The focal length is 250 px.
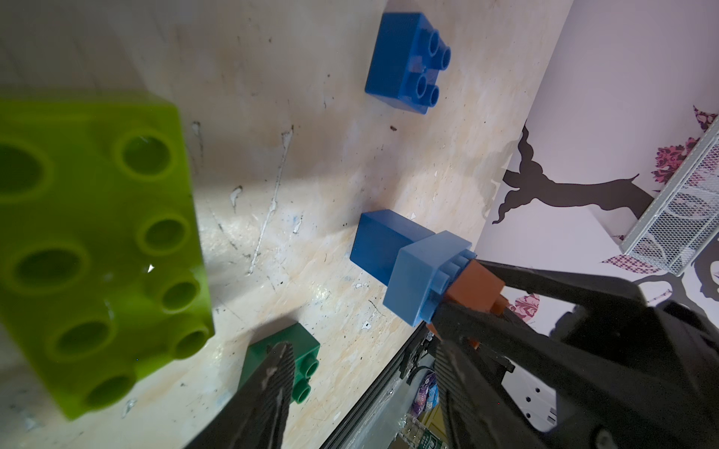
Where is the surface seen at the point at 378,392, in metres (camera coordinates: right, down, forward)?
(0.025, 0.248, 0.375)

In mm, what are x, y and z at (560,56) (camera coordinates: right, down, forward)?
(422, -317, 533)

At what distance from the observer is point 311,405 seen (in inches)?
7.96

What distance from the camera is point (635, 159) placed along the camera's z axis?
50.4 cm

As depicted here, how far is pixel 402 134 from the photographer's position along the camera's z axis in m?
0.159

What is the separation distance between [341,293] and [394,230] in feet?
0.200

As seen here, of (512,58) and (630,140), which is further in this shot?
(630,140)

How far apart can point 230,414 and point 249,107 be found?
0.079 meters

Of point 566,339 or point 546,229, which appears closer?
point 566,339

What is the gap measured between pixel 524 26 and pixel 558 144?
15.63 inches

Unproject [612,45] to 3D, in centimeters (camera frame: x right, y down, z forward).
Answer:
(48.6, -30.9, 48.5)

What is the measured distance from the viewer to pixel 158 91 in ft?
0.201

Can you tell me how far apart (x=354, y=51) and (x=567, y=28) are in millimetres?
660

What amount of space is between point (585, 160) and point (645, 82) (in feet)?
0.502

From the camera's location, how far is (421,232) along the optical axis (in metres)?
0.151

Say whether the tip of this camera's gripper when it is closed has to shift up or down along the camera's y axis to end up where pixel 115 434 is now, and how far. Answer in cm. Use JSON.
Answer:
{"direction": "down", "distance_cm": 1.9}

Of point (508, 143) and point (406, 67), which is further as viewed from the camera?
point (508, 143)

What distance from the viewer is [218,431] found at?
0.056 m

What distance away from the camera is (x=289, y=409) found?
0.072 m

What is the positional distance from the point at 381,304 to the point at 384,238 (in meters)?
0.120

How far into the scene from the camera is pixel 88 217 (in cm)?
4.5

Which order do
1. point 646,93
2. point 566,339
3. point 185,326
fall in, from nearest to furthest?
point 185,326
point 566,339
point 646,93

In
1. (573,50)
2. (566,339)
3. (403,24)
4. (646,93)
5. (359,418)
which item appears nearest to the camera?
(403,24)

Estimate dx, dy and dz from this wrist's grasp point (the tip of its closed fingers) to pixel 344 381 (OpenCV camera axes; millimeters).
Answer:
(-17, 101, 150)

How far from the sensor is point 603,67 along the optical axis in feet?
1.643

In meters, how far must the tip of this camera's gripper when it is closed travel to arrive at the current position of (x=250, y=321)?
0.055

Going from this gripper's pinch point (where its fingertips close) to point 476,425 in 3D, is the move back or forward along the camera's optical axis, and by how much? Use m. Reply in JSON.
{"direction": "back", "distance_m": 0.034}
